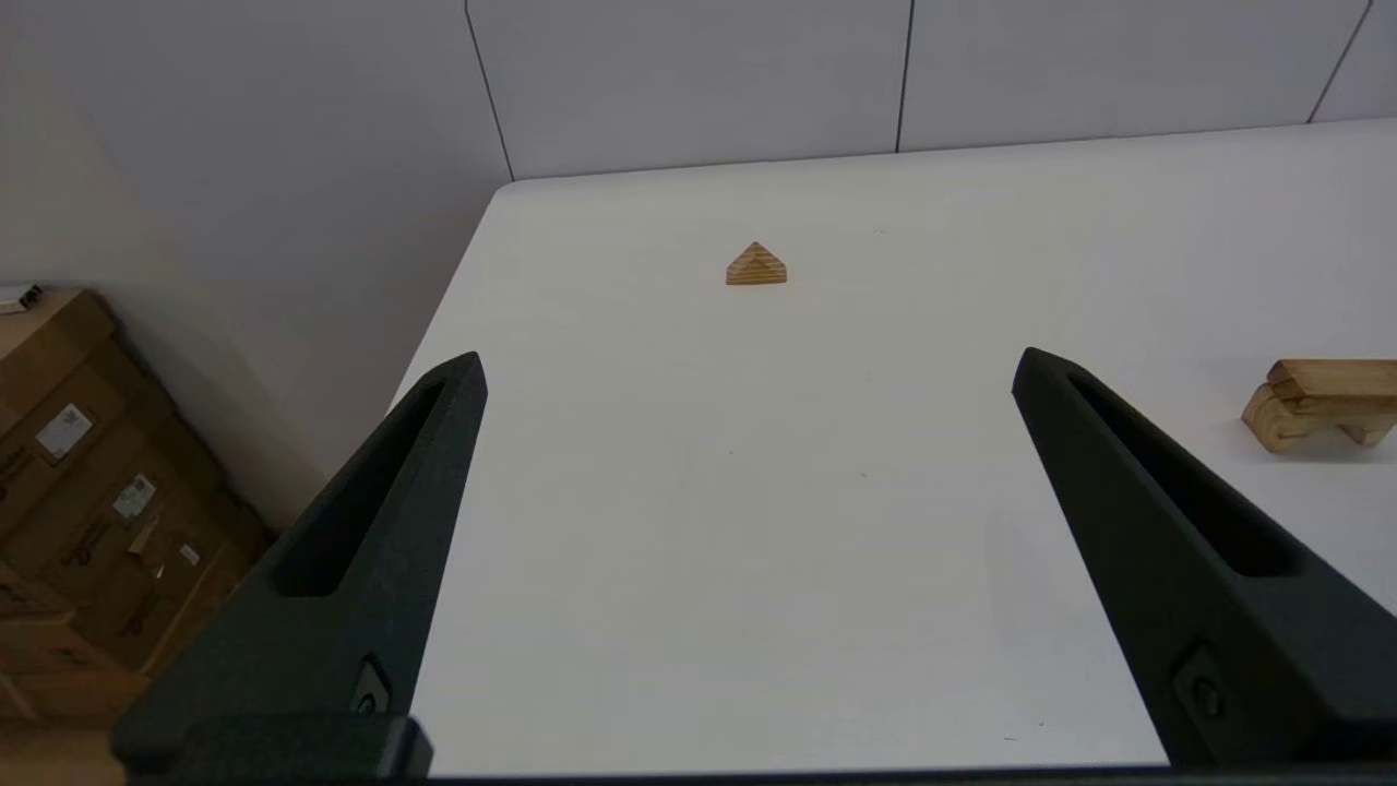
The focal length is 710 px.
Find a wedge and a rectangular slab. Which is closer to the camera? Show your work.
Wedge: at (755, 265), depth ≈ 55.8 cm
Rectangular slab: at (1333, 380), depth ≈ 37.5 cm
Compare the depths: 37.5 < 55.8
Answer: rectangular slab
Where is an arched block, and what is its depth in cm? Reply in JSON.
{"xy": [1272, 419], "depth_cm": 39.5}
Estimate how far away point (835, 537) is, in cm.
38.1
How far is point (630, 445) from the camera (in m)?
0.440
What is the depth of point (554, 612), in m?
0.358
